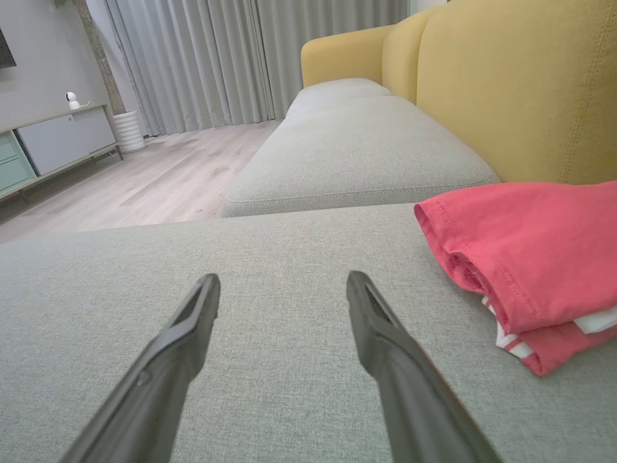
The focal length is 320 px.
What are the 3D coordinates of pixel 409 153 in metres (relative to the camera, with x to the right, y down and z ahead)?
(0.199, -0.155, 0.668)

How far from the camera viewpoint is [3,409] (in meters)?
0.20

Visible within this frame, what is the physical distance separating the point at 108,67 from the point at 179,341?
3738 mm

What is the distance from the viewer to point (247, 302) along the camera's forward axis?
266 mm

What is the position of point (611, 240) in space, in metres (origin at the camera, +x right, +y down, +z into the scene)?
(0.196, 0.006, 0.216)

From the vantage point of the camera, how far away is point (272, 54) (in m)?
3.39

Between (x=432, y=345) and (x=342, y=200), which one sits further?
(x=342, y=200)

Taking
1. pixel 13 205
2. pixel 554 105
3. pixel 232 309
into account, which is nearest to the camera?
pixel 232 309

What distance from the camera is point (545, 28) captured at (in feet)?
1.76

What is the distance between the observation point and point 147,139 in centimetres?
372.3

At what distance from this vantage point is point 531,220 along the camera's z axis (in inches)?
9.96

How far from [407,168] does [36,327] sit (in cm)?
60.3

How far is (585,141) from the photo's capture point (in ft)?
1.64

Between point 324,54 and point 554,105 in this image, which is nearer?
point 554,105

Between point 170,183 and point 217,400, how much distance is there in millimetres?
2013

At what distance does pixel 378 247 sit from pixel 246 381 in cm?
18.9

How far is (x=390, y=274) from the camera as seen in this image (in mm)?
284

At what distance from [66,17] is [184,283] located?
361.8 cm

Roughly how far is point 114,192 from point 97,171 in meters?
0.89

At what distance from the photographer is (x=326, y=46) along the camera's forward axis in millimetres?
2612

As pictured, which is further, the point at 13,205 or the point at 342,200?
the point at 13,205

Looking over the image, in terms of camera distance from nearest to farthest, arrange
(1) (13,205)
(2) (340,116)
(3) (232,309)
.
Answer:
1. (3) (232,309)
2. (2) (340,116)
3. (1) (13,205)

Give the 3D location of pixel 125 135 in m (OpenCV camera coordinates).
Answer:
(-1.787, -0.944, 2.999)
